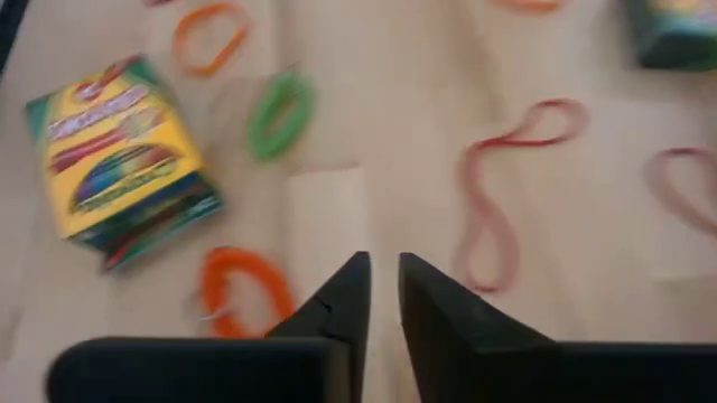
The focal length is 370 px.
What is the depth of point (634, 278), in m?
0.180
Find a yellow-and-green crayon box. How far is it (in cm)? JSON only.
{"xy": [130, 189], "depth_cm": 18.4}
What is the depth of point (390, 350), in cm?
17.2
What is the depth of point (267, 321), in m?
0.180
